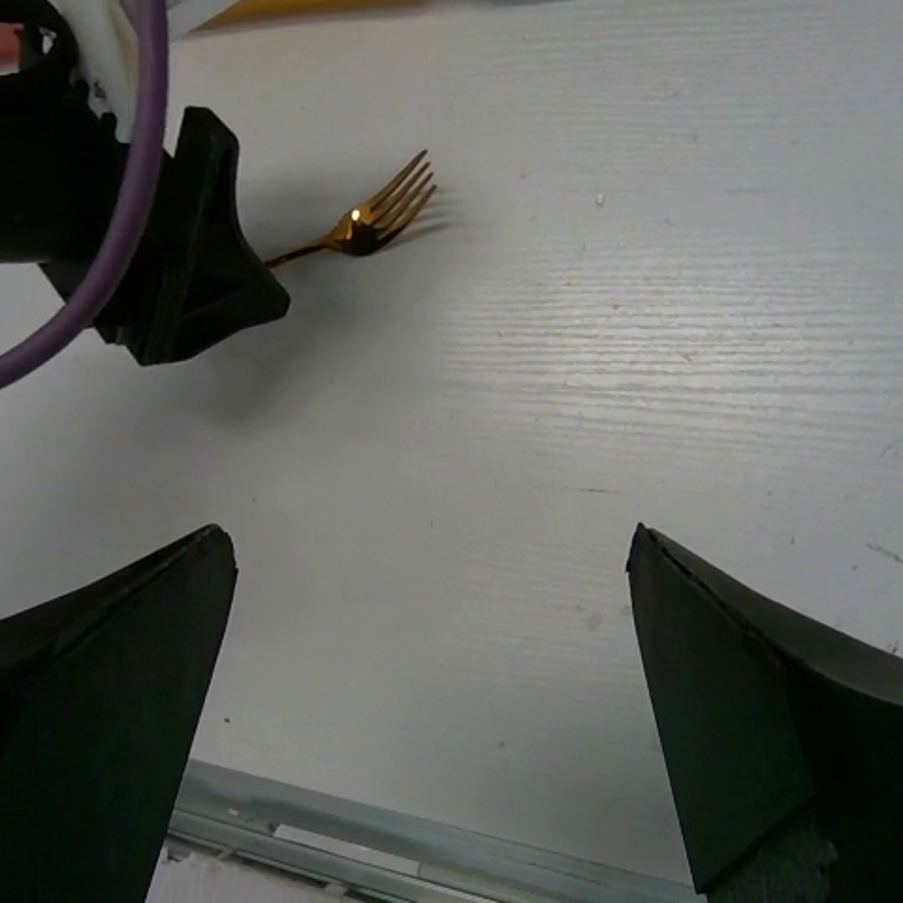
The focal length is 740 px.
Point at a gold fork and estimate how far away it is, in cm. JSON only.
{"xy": [375, 221], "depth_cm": 35.8}
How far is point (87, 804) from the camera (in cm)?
9.2
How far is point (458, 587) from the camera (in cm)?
33.6
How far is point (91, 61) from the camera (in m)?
0.238
